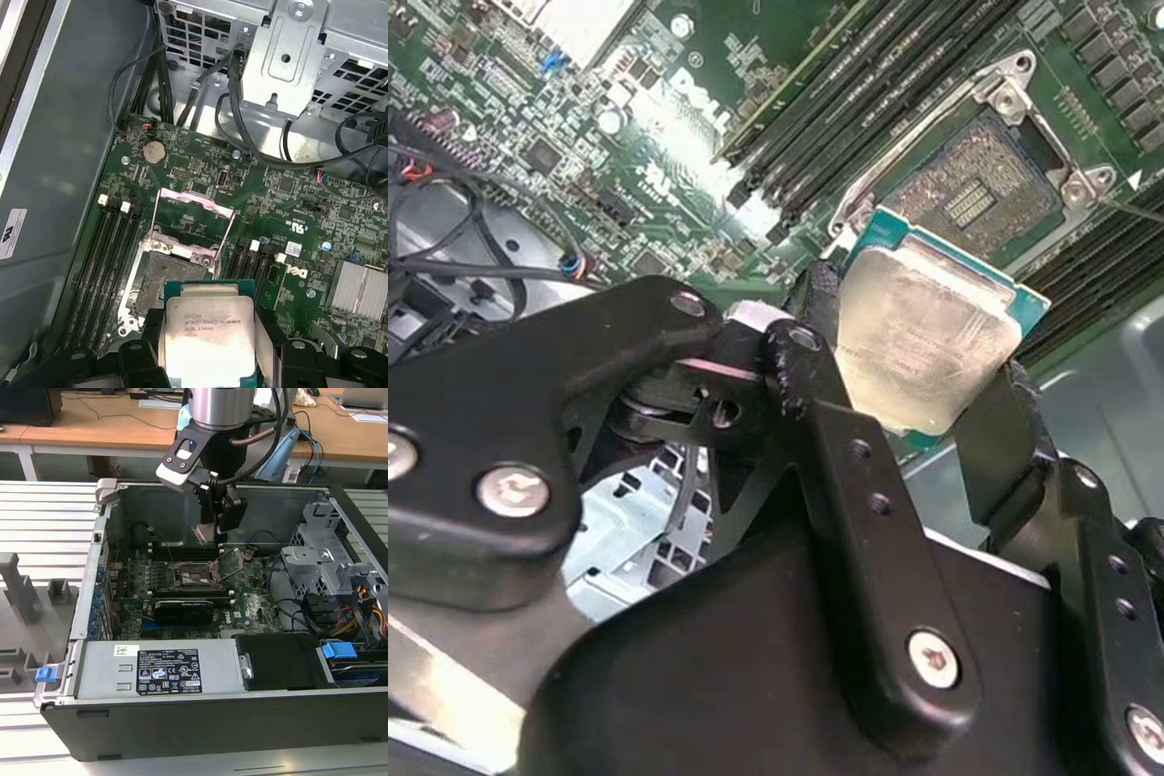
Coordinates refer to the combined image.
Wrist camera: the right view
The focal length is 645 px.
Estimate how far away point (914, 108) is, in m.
0.241
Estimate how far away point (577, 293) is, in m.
0.306
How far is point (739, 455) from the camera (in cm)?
11.0
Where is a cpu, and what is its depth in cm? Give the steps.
Pixel: (922, 338)
Edge pixels: (839, 291), (990, 375)
Span in pixels = √((990 − 839)² + (375 − 291)²) = 173 px
Actual span ≈ 4.1 cm
Distance from the camera = focal length × actual span ÷ span in pixels = 645 × 4.1 ÷ 173 = 15.3 cm
